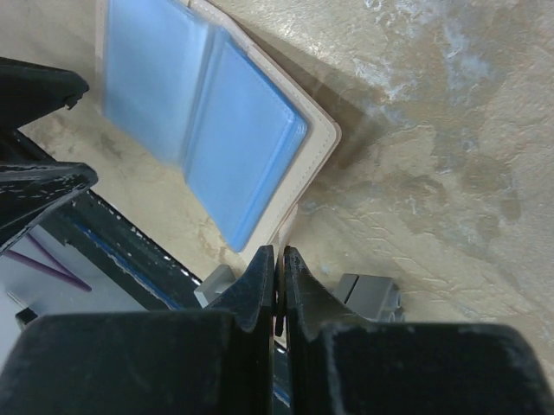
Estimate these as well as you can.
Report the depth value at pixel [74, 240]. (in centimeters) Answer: Its depth is about 37.2 cm.
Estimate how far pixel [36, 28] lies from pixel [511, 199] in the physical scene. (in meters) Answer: 0.296 m
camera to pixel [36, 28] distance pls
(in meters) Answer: The camera is 0.225 m from pixel [36, 28].
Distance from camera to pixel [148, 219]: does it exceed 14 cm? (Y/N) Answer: Y
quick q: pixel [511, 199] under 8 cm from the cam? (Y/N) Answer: N
